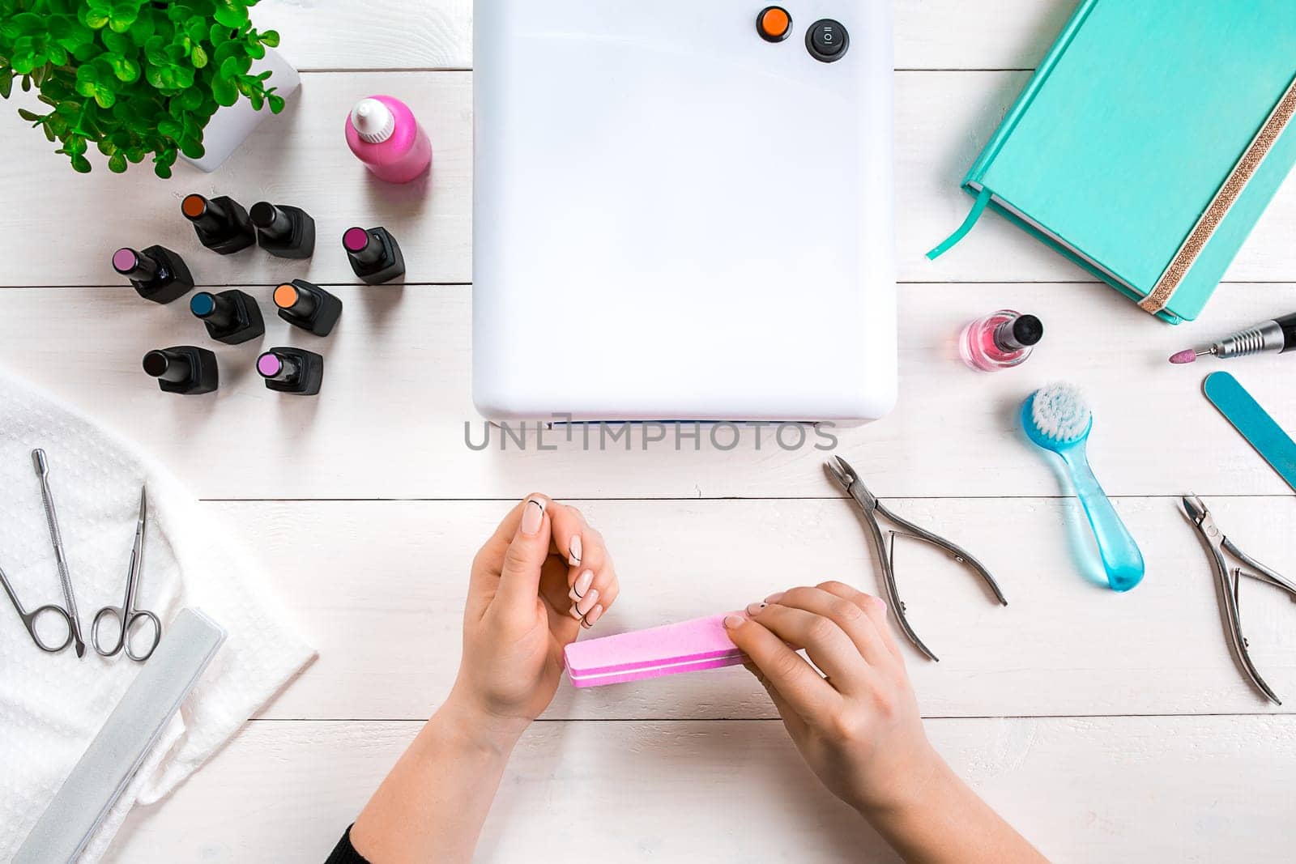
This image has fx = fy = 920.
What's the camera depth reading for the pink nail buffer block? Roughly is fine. 407 millimetres
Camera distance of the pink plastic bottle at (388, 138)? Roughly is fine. 433 millimetres
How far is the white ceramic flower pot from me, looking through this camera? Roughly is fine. 472 millimetres
